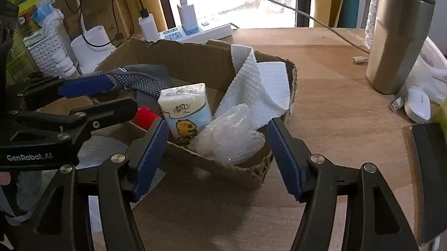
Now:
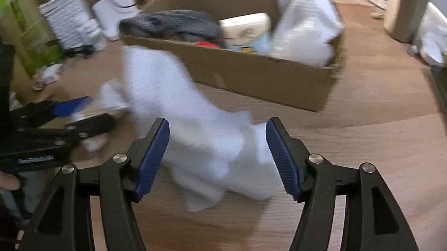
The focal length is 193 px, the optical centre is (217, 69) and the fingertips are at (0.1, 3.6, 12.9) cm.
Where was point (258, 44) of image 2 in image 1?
[196, 117]
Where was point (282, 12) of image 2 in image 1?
[234, 75]
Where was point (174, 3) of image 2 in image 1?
[138, 51]
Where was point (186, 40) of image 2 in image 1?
[137, 98]
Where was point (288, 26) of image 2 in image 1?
[230, 99]
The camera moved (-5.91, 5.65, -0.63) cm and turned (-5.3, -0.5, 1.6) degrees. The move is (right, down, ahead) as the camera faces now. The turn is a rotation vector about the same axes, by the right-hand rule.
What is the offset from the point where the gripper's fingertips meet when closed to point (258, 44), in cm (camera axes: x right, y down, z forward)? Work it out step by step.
Match in image 1: (196, 117)
Lens distortion: small
With the camera's turn undone = (196, 117) rotated by (5.3, 0.5, -1.6) degrees = (199, 99)
Shift in x = 199 − 258 = -59 px
Pixels from centre = 199 − 217 = -18 px
Depth = (focal length × move right − pixels from centre × move ahead) / shift = (193 × (-5.91) − (-18) × (-0.63)) / (-59) = (-1140.63 − 11.34) / (-59) = -1151.97 / (-59) = 19.5 cm
Right of the camera ≈ 4.3 cm
Down from the camera ≈ -2.6 cm
Offset = (right, down, depth) − fingertips = (4.3, -2.6, 19.5) − (0.1, 3.6, 12.9) = (4.2, -6.2, 6.6) cm
Is that point where the fingertips would close? no
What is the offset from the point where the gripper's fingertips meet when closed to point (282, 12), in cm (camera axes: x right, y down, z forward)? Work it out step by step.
Match in image 1: (234, 75)
Lens distortion: too large to triangulate
Estimated depth ≈ 23.3 cm
Right of the camera ≈ 8.5 cm
Down from the camera ≈ -7.5 cm
Offset = (right, down, depth) − fingertips = (8.5, -7.5, 23.3) − (0.1, 3.6, 12.9) = (8.4, -11.1, 10.4) cm
Is that point where the fingertips would close? no
